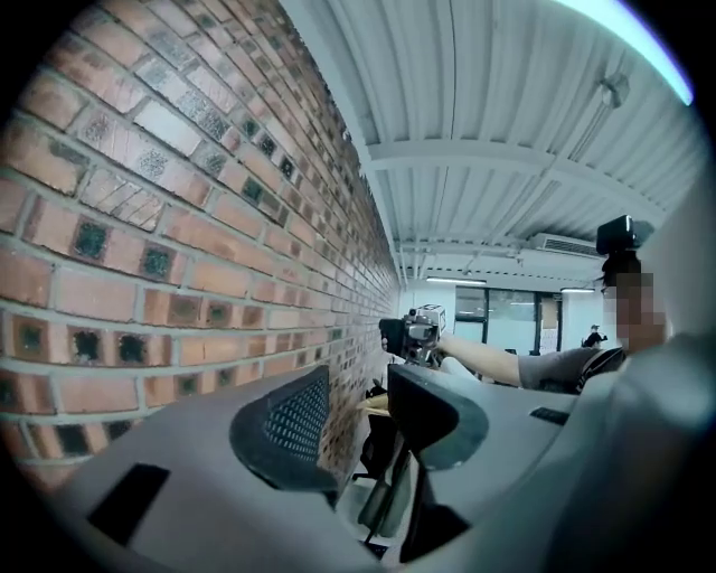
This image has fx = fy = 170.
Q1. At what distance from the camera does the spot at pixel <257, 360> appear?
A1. The spot at pixel <257, 360> appears at a camera distance of 0.317 metres.

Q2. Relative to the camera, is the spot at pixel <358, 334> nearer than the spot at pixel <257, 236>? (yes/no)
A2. No.

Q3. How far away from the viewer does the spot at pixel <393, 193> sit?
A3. The distance from the camera to the spot at pixel <393, 193> comes out to 1.661 metres.

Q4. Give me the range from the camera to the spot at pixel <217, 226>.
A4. The spot at pixel <217, 226> lies at roughly 0.223 metres from the camera.

